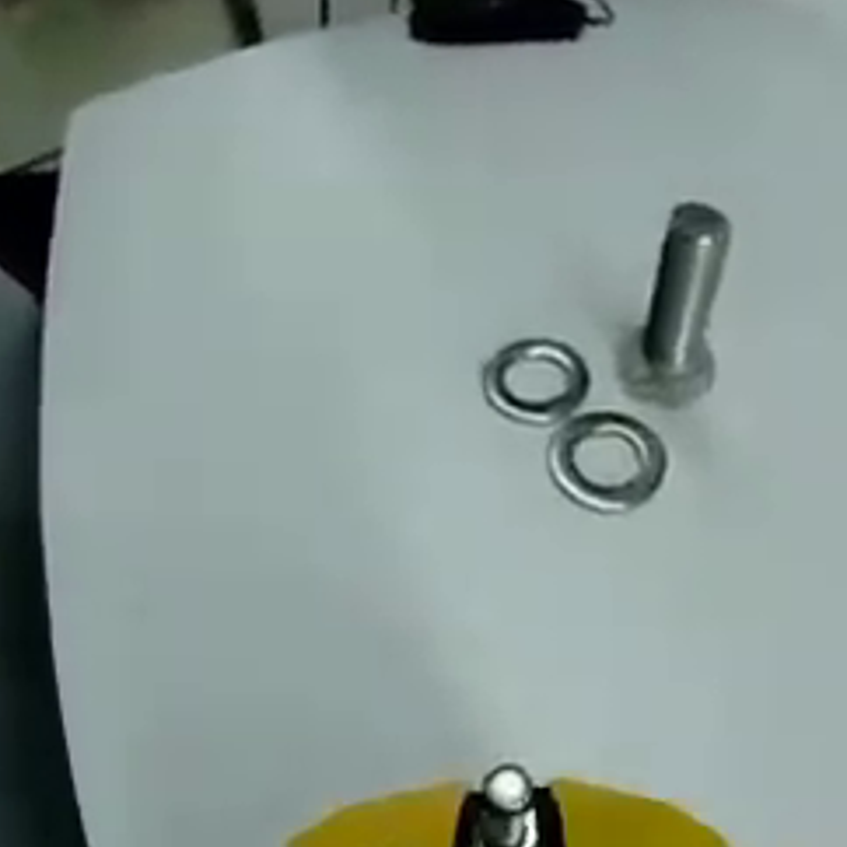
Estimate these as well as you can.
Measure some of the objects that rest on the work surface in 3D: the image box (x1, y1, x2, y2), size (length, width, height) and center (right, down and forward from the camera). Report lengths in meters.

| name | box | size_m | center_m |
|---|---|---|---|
| large silver bolt | [620, 203, 732, 406] | [0.031, 0.020, 0.069] | [0.079, -0.034, 0.219] |

